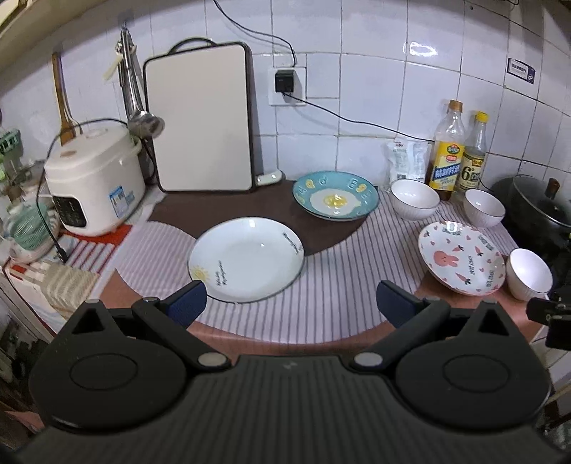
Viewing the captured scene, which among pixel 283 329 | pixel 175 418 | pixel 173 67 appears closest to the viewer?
pixel 175 418

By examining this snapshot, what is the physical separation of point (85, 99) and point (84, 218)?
0.403m

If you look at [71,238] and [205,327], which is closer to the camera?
[205,327]

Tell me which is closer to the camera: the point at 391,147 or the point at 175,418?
the point at 175,418

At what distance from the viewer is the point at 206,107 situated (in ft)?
1.865

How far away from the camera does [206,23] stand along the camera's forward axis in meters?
0.466

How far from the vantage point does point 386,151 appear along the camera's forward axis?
63.9cm

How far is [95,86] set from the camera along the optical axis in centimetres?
55.0

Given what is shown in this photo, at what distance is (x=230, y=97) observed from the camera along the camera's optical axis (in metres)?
0.555

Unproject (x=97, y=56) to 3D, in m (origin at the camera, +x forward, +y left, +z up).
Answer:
(0.493, 0.535, 0.456)

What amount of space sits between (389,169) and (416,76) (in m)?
0.255

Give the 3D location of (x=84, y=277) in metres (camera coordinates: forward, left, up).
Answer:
(0.442, 0.442, -0.129)

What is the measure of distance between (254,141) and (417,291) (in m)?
0.513

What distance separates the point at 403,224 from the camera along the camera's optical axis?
554 millimetres

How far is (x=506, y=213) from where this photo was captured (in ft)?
1.786

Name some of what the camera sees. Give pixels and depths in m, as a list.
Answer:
- pink rabbit plate [462, 259]: 0.448 m
- whole white rice cooker [93, 178]: 0.459 m
- white plate [246, 264]: 0.477 m
- counter [321, 321]: 0.382 m
- teal egg plate [335, 196]: 0.636 m

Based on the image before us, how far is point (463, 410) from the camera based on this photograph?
0.035m

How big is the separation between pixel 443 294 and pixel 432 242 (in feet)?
0.412
